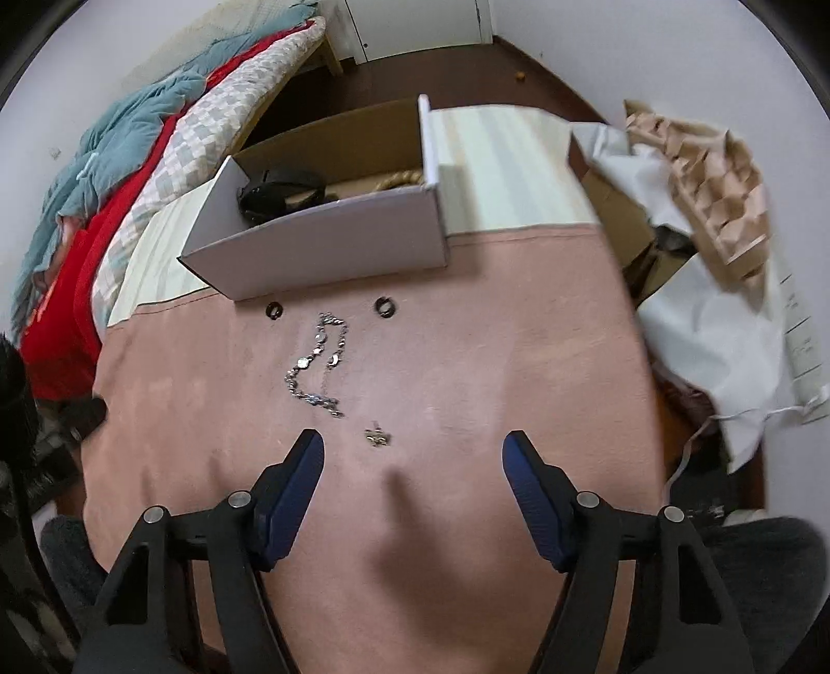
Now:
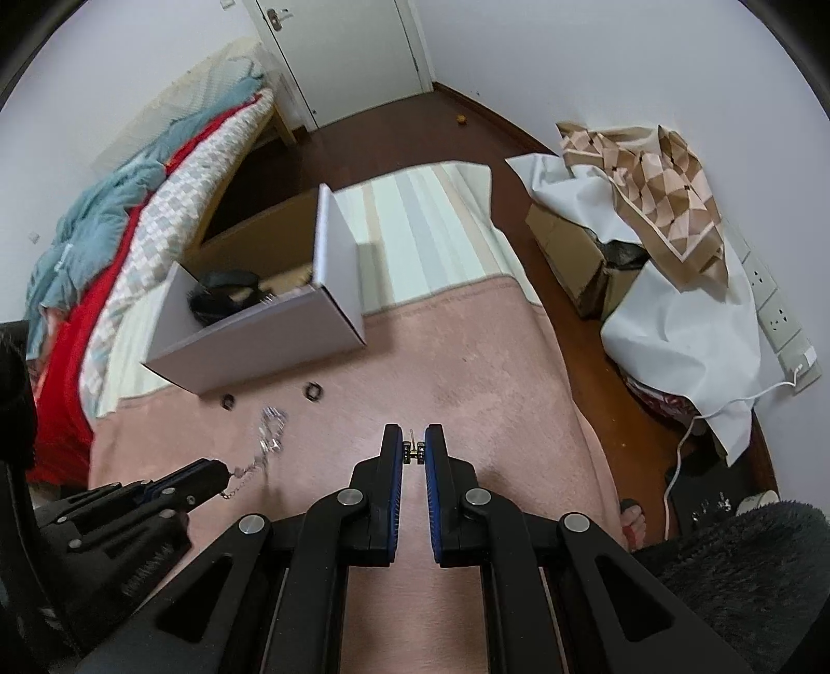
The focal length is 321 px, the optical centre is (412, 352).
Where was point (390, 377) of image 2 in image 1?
[476, 303]
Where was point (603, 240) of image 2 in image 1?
[655, 222]
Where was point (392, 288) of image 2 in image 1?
[479, 214]
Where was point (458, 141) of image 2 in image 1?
[515, 96]
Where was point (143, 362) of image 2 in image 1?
[178, 257]
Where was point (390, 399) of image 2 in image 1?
[474, 327]
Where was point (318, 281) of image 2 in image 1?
[428, 181]
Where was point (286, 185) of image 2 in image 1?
[329, 112]
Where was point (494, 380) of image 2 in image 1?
[583, 327]
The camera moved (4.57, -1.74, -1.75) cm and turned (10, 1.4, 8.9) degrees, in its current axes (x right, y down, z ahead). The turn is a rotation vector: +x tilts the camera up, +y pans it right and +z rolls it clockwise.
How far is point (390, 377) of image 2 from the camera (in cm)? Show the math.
Match in image 1: (476, 303)
Lens distortion: small
Without the rotation = (476, 303) rotated by (-10, -1.4, -8.9) degrees = (463, 351)
Disparity in x = 463 - 390 = 73 px
Pixels from centre = 463 - 412 = 51 px
Depth = (focal length × move right - pixels from centre × move ahead) / disparity = (321 × 4.57 - 51 × (-1.75)) / 73 = (1466.97 - (-89.25)) / 73 = 1556.22 / 73 = 21.3 cm
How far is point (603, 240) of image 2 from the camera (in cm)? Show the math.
Match in image 1: (655, 222)
Lens distortion: too large to triangulate
Depth ≈ 51.1 cm
